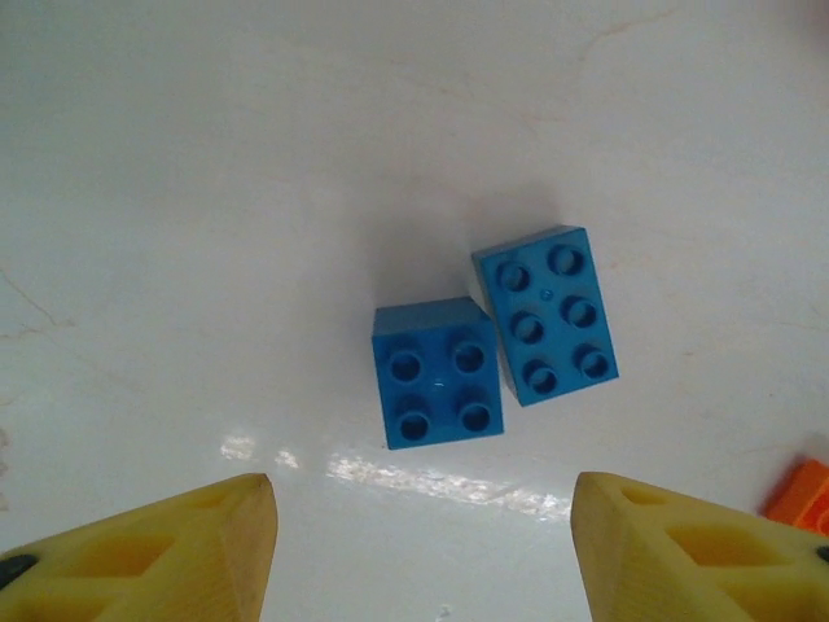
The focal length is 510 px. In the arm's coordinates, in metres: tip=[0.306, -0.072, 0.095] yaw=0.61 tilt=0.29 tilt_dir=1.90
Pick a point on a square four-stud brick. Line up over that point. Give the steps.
Square four-stud brick: at (437, 372)
Where the gripper would land: (410, 421)
Error right in the image ≈ 0.007 m
Error up in the image ≈ 0.012 m
Image right, in the arm's axes = (cos(yaw), sin(yaw)) = (cos(0.61), sin(0.61)) = (0.820, 0.573)
Image up, in the arm's axes = (-sin(yaw), cos(yaw)) = (-0.573, 0.820)
Move = error right × image right + error up × image up = 0.007 × (0.820, 0.573) + 0.012 × (-0.573, 0.820) = (-0.001, 0.014) m
Goal = tip + move = (0.306, -0.072) + (-0.001, 0.014) = (0.305, -0.058) m
Distance to move = √((-0.001)² + 0.014²) = 0.014 m
Lined up to begin with (within 0.02 m)? 0.014 < 0.02, so yes
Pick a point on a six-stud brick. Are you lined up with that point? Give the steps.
Six-stud brick: at (545, 312)
Where the gripper would land: (410, 421)
Error right in the image ≈ 0.041 m
Error up in the image ≈ 0.024 m
Image right, in the arm's axes = (cos(yaw), sin(yaw)) = (cos(0.61), sin(0.61)) = (0.820, 0.573)
Image up, in the arm's axes = (-sin(yaw), cos(yaw)) = (-0.573, 0.820)
Move = error right × image right + error up × image up = 0.041 × (0.820, 0.573) + 0.024 × (-0.573, 0.820) = (0.020, 0.043) m
Goal = tip + move = (0.306, -0.072) + (0.020, 0.043) = (0.326, -0.029) m
Distance to move = √(0.020² + 0.043²) = 0.047 m
Lined up (within 0.02 m)? 0.047 ≥ 0.02, so no
